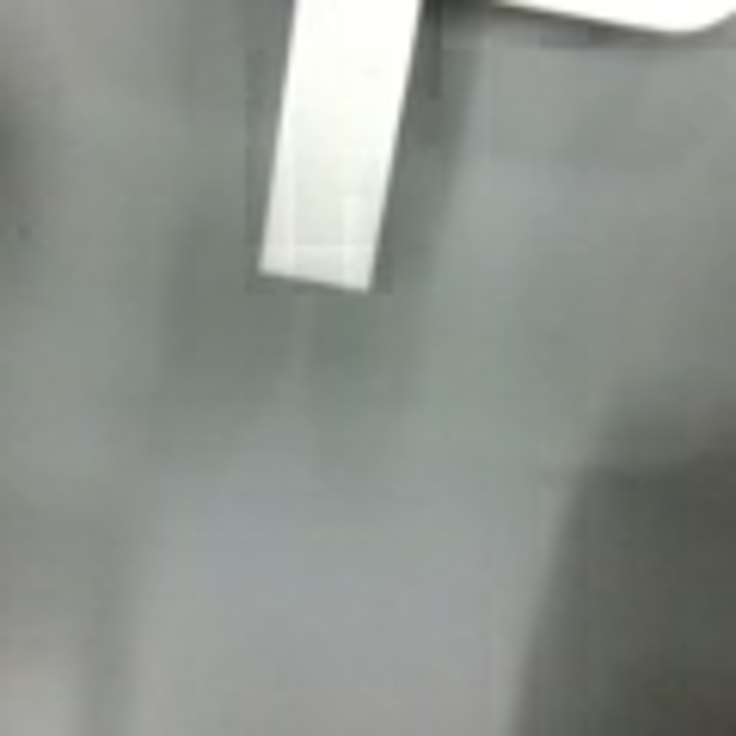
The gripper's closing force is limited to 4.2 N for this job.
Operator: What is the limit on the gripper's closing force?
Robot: 4.2 N
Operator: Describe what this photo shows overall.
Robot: A bright white strip with a square-cut end comes down from the top edge, and part of another white shape shows in the top right corner. Behind them is a blurry grey area with soft light and dark patches. A darker patch fills the lower right.
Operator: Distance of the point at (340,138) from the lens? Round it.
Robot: approx. 15 cm
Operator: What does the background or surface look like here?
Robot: It is a blurry, smooth-looking grey area with lighter and darker patches.
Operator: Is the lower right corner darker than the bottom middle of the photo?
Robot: Yes, the lower right corner is darker.
